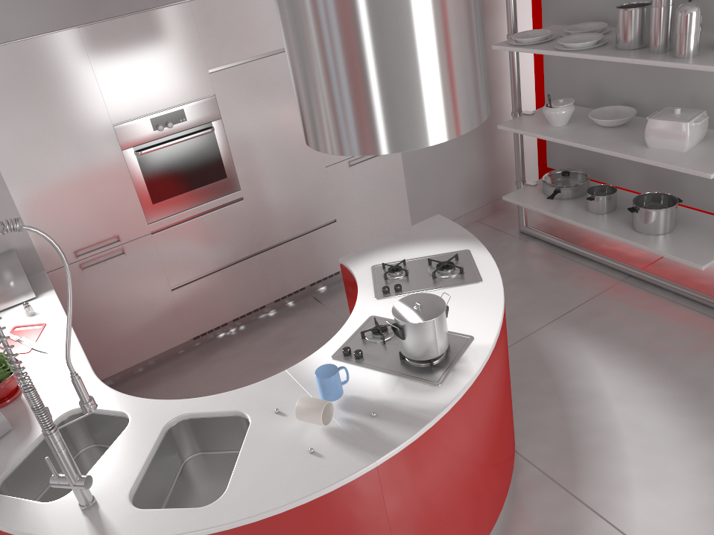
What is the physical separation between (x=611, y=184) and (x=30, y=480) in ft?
12.5

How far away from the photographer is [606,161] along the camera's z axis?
4410mm

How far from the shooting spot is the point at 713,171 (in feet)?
10.4

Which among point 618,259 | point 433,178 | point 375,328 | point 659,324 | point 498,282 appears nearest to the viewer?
point 375,328

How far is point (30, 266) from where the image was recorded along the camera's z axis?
3.56m

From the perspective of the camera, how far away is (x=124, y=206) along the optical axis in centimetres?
373

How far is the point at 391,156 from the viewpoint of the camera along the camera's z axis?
15.1 feet

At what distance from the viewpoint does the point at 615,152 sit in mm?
3591

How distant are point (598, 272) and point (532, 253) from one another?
0.50 metres

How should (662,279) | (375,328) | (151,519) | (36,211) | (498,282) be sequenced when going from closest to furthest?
1. (151,519)
2. (375,328)
3. (498,282)
4. (36,211)
5. (662,279)

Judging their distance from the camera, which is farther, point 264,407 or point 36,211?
point 36,211

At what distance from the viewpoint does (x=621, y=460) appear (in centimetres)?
293

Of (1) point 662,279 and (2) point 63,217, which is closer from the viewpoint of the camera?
(2) point 63,217

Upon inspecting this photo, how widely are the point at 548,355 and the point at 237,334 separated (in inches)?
78.2

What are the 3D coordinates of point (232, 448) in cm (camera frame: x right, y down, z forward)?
(-45, 65, 237)

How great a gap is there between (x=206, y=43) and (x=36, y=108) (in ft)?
3.14

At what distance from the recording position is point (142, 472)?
211cm

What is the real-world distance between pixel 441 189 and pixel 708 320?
80.0 inches

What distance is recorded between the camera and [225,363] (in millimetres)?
4101

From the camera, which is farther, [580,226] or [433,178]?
[433,178]

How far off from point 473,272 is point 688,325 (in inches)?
63.2

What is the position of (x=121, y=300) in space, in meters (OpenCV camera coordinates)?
(-1.39, 0.20, 3.90)

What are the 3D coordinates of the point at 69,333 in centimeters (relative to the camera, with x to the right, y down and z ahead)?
(-79, 18, 181)
